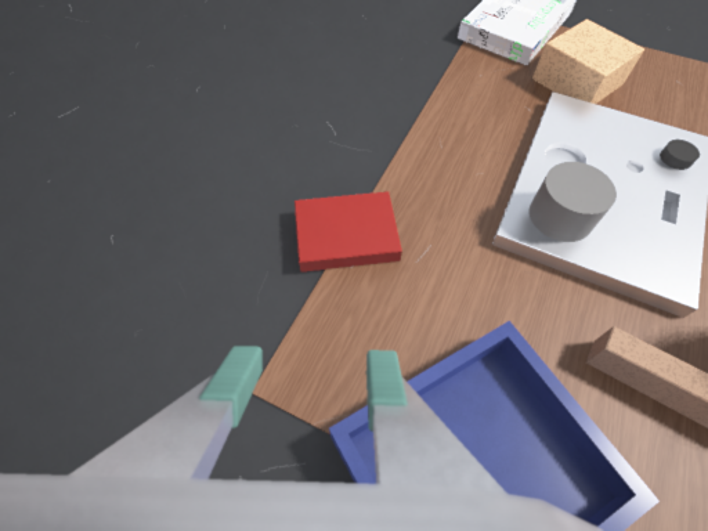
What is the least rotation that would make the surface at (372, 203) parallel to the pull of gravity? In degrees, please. 90°
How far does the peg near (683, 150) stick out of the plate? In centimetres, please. 1 cm
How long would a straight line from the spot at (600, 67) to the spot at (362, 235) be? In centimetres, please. 27 cm
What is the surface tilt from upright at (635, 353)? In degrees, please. 89°
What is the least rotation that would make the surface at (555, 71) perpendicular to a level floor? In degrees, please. 0°
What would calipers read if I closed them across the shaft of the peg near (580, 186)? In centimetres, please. 5 cm
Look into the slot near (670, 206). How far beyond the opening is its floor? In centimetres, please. 1 cm
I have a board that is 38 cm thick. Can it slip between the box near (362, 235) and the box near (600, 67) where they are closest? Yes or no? no
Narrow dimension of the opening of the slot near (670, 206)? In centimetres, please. 1 cm
